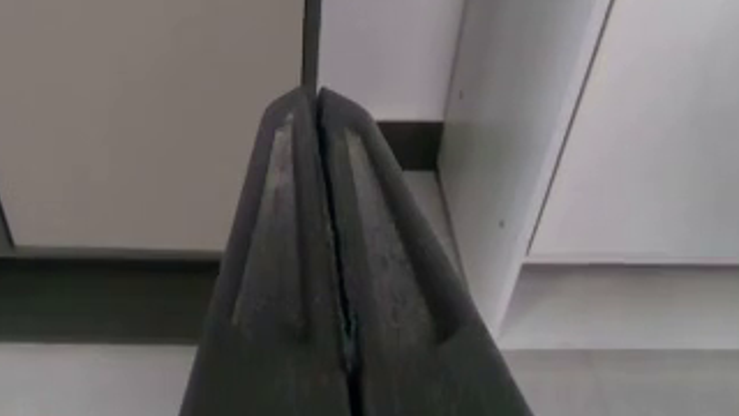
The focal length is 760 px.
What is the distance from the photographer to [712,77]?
1.460ft

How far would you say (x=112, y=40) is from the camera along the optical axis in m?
0.382

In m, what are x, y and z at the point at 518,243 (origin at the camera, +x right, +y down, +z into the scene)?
(0.096, 0.023, 0.528)

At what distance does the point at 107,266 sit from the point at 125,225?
0.133 meters

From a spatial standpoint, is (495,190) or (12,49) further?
(495,190)

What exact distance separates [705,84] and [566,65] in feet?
0.255

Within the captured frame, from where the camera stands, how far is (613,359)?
2.004 feet

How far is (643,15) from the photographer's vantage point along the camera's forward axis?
41.3 cm

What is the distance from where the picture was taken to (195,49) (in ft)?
1.281

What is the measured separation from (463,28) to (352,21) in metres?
0.091

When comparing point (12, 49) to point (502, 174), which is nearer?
point (12, 49)

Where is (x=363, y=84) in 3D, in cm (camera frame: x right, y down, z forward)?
(-0.7, -11.1, 68.1)

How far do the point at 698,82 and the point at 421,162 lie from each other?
33.3 cm

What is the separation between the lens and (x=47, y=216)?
0.466 metres

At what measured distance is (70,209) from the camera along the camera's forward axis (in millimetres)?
463

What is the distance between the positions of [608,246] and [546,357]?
0.114m

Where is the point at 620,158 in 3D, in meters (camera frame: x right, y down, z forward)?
(0.148, -0.031, 0.481)

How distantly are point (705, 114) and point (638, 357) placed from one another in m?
0.226

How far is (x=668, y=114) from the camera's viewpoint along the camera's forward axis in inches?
18.12

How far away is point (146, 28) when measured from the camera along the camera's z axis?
0.379 meters
